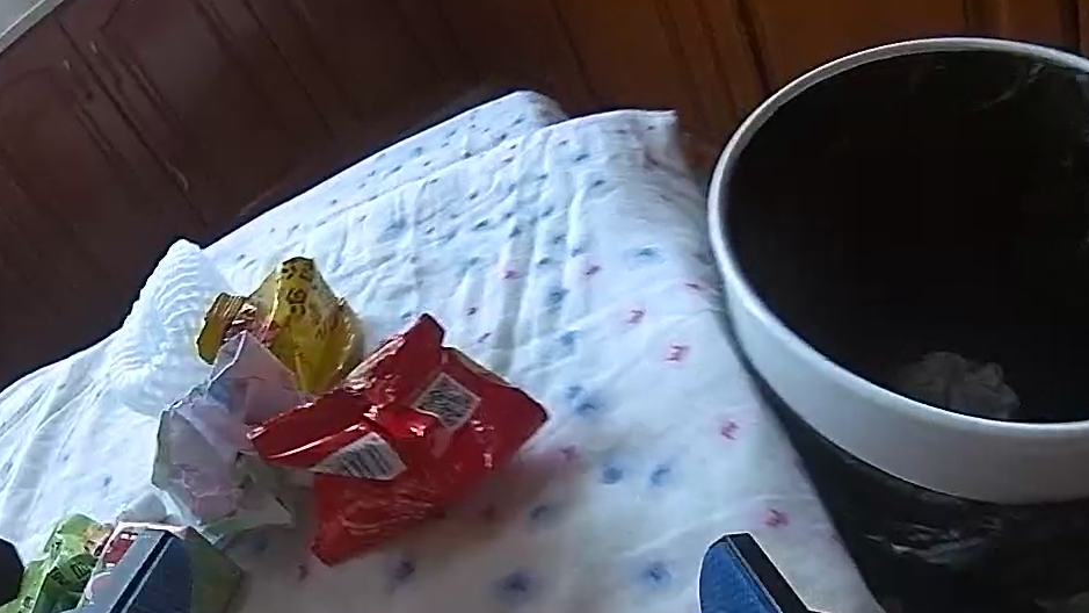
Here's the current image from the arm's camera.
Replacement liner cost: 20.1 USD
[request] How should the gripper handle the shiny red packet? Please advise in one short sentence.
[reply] It should close gently on a raised fold of the packet, as the thin material deforms easily.
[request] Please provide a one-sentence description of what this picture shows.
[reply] Several crumpled wrappers, including red and yellow ones, lie on a white cloth with small blue and pink marks, beside a dark bin with a white rim and in front of brown wooden panelling.
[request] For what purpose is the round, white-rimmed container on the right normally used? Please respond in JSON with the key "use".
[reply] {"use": "holding discarded waste"}
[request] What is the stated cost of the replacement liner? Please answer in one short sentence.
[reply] The stated cost of the replacement liner is 20.1 USD.
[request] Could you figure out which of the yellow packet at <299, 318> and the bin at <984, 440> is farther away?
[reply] The yellow packet
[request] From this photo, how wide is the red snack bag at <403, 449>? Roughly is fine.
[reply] 3 inches
